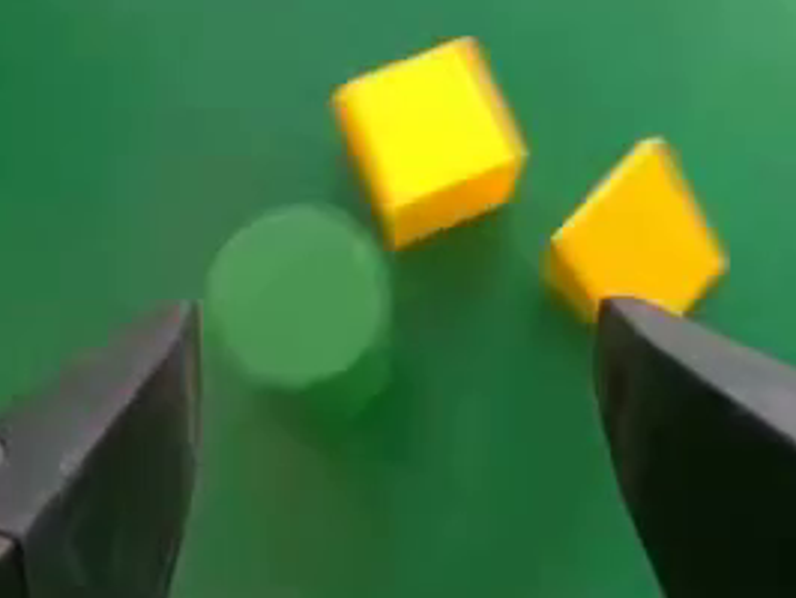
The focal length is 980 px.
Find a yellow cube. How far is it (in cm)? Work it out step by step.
Position in the image: (423, 112)
Edges: (400, 60), (466, 220)
Apparent size = sqrt((466 - 400)**2 + (220 - 60)**2) = 173 px
Actual size ~ 3.9 cm
Distance from the camera = focal length * actual size / apparent size = 980 * 3.9 / 173 = 22.1 cm
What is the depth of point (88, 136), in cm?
24.4
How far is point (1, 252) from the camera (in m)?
0.236
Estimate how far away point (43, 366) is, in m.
0.226
